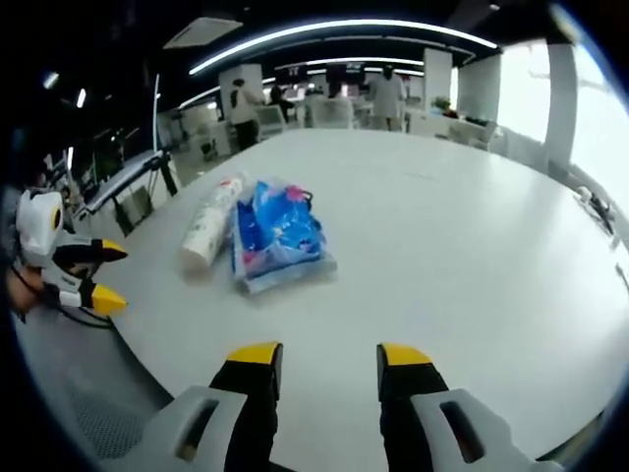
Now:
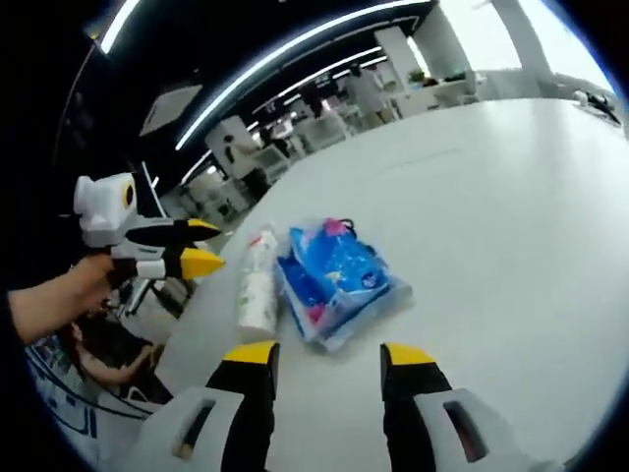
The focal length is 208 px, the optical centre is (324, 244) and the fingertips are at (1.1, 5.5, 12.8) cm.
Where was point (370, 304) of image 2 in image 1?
[298, 264]
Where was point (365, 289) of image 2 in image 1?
[297, 250]
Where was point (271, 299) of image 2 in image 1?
[219, 236]
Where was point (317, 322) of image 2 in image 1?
[248, 263]
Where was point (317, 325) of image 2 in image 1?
[247, 267]
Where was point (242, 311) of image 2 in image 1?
[191, 235]
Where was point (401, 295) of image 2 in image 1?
[327, 267]
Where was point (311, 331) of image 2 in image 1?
[241, 271]
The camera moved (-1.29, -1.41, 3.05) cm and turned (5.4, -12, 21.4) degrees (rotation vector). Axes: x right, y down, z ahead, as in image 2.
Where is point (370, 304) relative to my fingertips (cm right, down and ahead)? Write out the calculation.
Same point in image 1: (298, 264)
Lens distortion: too large to triangulate
Estimated depth ≈ 18.8 cm
Right of the camera ≈ 4.3 cm
Down from the camera ≈ 5.6 cm
From the fingertips = (right, down, depth) - fingertips = (4.3, 5.6, 18.8) - (1.1, 5.5, 12.8) = (3.2, 0.1, 6.0) cm
Would the fingertips close on that exact spot? no
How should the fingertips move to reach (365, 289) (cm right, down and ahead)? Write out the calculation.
Same point in image 1: (297, 250)
Lens distortion: small
Without the rotation = (297, 250) rotated by (-5.4, 12, -21.4) degrees = (347, 271)
Parallax in x = 347 - 365 = -18 px
Pixels from centre = 347 - 324 = 23 px
Depth = (focal length * move right - pixels from centre * move ahead) / parallax = (208 * (-1.29) - 23 * 3.05) / (-18) = (-268.32 - 70.15) / (-18) = -338.47 / (-18) = 18.8 cm
Right of the camera ≈ 3.8 cm
Down from the camera ≈ 4.2 cm
From the fingertips = (right, down, depth) - fingertips = (3.8, 4.2, 18.8) - (1.1, 5.5, 12.8) = (2.7, -1.3, 6.0) cm
Would the fingertips close on that exact spot? no
